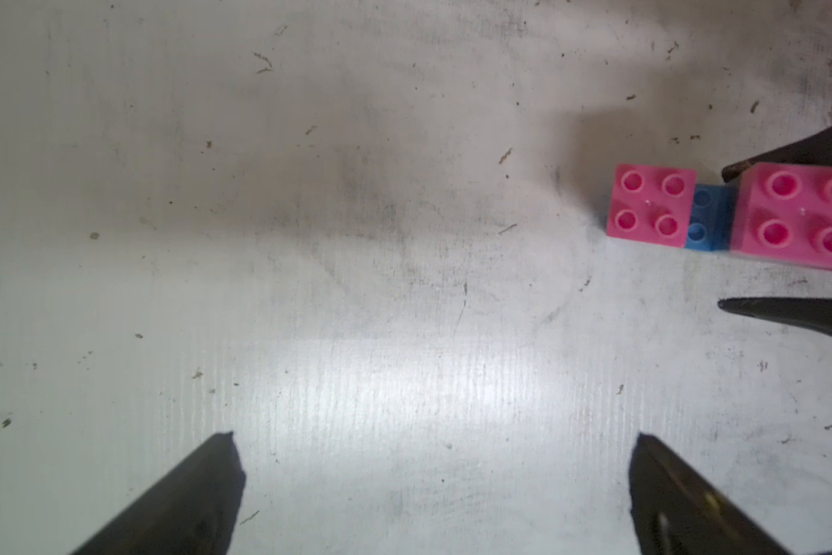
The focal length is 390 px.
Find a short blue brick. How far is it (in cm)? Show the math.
Pixel: (714, 198)
Edges: (706, 250), (716, 185)
Apparent span = sqrt((716 - 706)**2 + (250 - 185)**2) = 66 px
Real span ~ 3.0 cm
Depth = focal length * real span / apparent span = 390 * 3.0 / 66 = 17.7 cm
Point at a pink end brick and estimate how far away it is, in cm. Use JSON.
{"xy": [800, 206], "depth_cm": 15.9}
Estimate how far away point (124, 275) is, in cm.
17.8
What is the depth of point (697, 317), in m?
0.253
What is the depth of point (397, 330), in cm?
20.8
